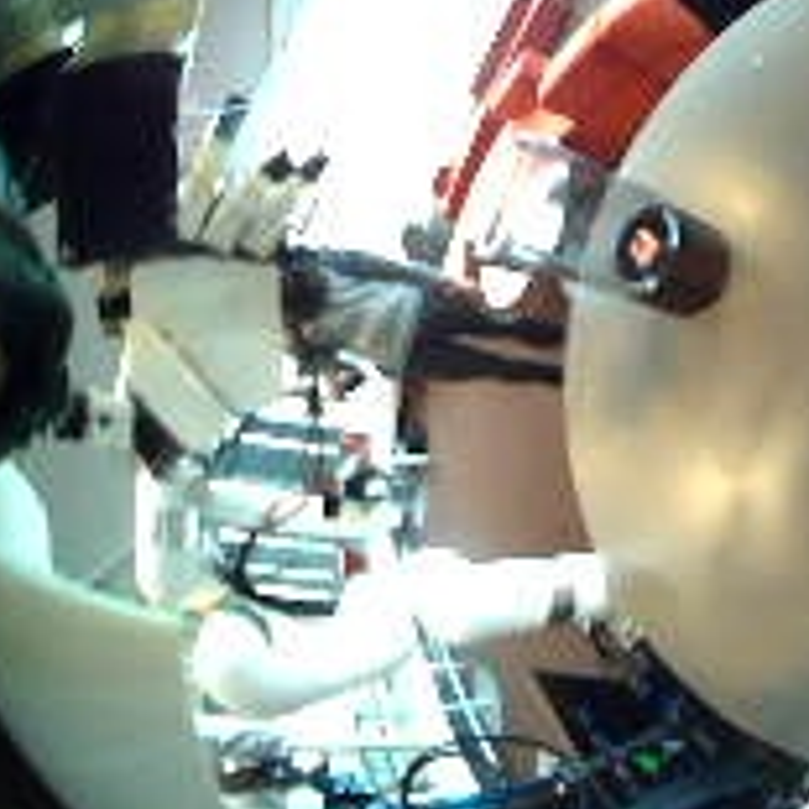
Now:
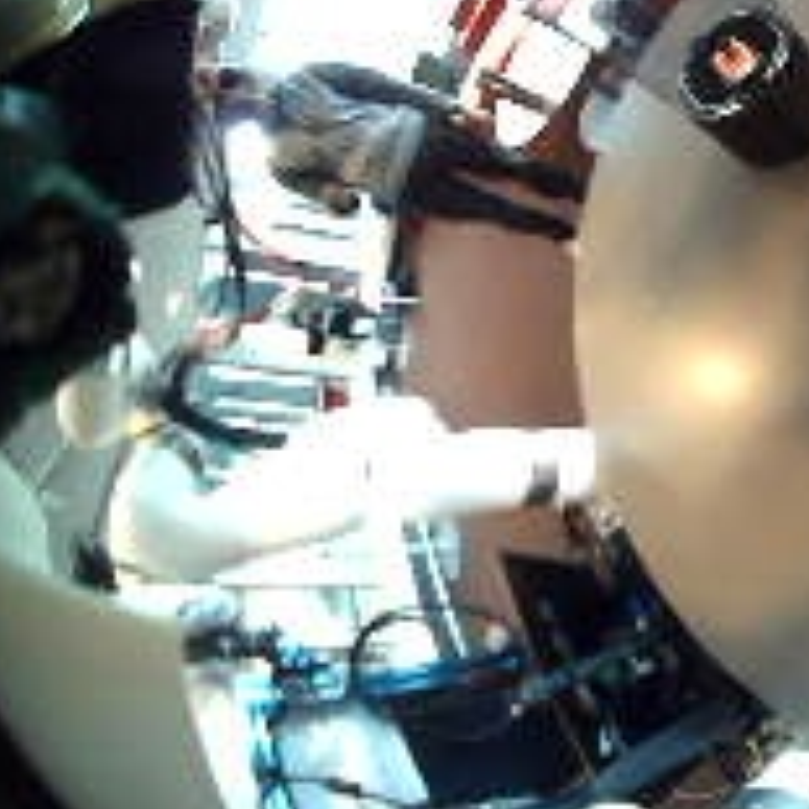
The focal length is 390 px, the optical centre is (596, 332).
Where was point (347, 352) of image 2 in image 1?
[363, 514]
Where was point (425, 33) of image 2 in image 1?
[407, 203]
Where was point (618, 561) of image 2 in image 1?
[644, 668]
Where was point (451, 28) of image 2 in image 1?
[432, 195]
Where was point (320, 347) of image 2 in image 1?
[336, 510]
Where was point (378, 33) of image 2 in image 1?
[366, 207]
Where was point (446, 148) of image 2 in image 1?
[440, 318]
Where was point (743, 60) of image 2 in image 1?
[649, 246]
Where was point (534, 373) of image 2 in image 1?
[551, 515]
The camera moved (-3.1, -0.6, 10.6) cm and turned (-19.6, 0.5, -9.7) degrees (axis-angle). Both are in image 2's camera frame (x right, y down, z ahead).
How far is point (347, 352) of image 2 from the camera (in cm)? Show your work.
Same point in image 1: (363, 514)
Lens distortion: too large to triangulate
Depth by eye ~ 377.2 cm
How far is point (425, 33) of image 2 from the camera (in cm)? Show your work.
Same point in image 1: (407, 203)
Lens distortion: too large to triangulate
Depth by eye ~ 331.5 cm
